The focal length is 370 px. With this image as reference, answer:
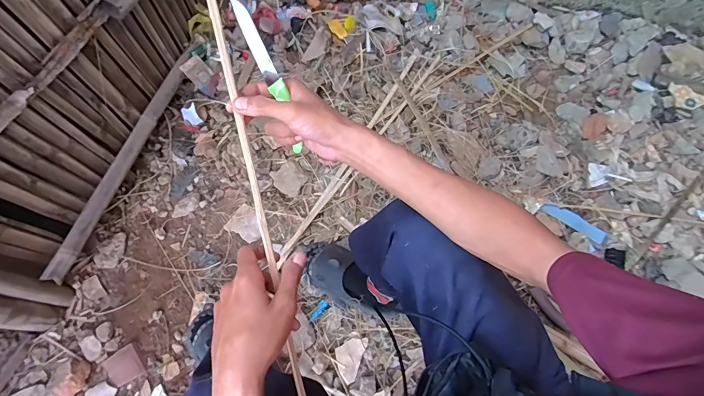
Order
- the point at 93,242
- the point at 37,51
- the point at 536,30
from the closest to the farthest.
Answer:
the point at 37,51 < the point at 93,242 < the point at 536,30

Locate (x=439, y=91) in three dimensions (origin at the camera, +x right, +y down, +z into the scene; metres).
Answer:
(0.296, -0.359, 1.244)

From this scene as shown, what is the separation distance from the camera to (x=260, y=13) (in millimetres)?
1342

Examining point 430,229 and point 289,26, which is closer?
point 430,229

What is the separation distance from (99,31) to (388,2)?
0.95m

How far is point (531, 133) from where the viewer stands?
3.936ft

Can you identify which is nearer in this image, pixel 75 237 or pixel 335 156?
pixel 335 156

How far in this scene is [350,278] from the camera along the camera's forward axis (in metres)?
0.95

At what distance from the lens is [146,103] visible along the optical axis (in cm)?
117.1

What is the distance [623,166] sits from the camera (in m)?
1.19

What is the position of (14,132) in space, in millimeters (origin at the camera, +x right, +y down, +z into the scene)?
(-750, -146, 822)

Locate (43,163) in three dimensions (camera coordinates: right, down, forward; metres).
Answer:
(-0.752, -0.085, 0.901)

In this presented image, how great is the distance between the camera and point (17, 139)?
83.1 cm

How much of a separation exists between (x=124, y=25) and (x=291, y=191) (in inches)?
25.44

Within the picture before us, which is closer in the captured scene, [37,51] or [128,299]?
[37,51]

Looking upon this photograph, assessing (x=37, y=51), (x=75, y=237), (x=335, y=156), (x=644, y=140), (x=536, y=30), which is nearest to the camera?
(x=335, y=156)

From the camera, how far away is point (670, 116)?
4.132 feet

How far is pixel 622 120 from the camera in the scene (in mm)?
1248

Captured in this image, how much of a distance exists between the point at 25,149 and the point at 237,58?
670 millimetres

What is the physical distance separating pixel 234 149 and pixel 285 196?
0.23m

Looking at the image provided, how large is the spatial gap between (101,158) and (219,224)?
37.1 cm

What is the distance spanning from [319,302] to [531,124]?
894 millimetres

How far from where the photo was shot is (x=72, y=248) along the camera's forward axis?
0.97 meters
